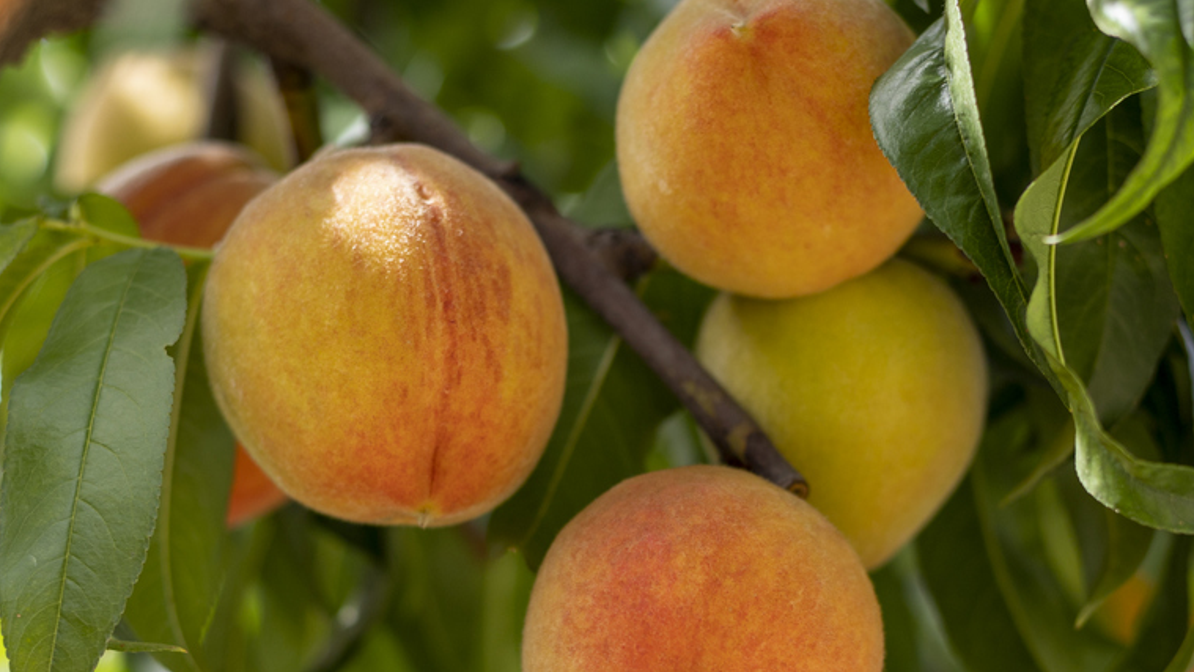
Checking: how far is the peach at [200, 219] from my camera right now? Round it. 52 cm
Checking: how far is the shaded leaf at [85, 477] from my camera right now? Round it. 40 cm
Checking: how far is the red-blushed peach at [387, 339] from my camera right now? Round it. 41 cm
Checking: how far is the tree branch at [562, 236] from my camera right now? Round it. 48 cm
Checking: how far is the point at [290, 370] from my camera right now? Round it. 41 cm
Checking: how far is the point at [510, 284] from my camera right now? Round it. 43 cm
From this vantage point, how far off is the point at [436, 381]? Round it. 42 cm
Depth estimate for the point at [1127, 364], please. Round it. 44 cm
